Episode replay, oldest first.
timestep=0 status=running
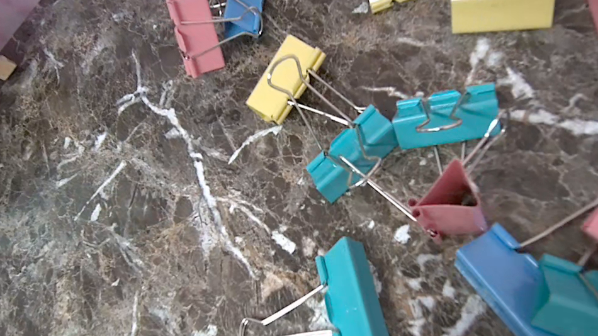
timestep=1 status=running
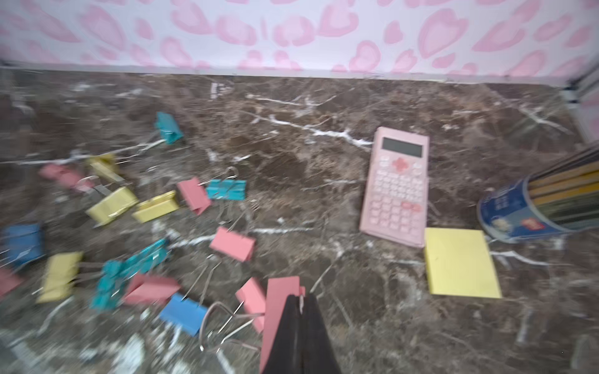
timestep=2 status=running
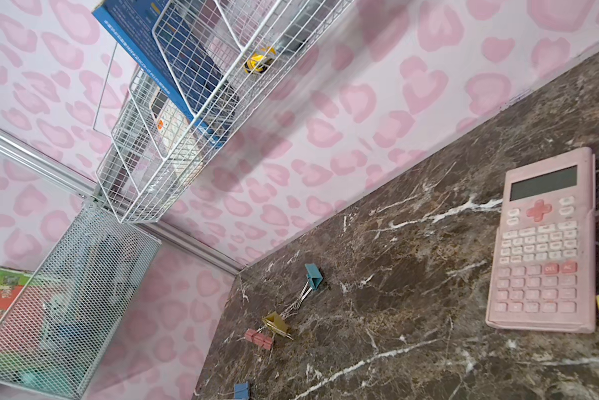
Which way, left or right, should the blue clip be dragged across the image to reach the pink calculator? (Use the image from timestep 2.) right
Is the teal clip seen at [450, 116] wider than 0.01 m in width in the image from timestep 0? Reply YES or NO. YES
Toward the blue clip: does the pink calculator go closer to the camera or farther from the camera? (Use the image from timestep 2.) farther
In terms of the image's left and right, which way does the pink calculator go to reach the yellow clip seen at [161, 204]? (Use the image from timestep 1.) left
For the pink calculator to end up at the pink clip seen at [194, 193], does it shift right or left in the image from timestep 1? left
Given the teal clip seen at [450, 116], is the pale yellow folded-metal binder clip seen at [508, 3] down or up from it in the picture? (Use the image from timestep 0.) up
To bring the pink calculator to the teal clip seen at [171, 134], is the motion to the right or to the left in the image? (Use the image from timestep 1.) left
